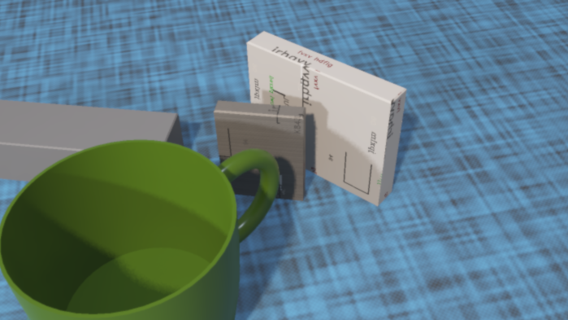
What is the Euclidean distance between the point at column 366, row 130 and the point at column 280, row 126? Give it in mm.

46 millimetres.

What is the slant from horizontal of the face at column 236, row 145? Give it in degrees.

90°.

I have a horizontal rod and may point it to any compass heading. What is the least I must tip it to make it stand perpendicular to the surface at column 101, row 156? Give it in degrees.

0°.

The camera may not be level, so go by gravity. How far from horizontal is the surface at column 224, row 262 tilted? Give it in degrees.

90°.

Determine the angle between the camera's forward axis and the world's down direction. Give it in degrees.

48°.

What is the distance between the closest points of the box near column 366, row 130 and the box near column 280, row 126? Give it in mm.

14 millimetres.

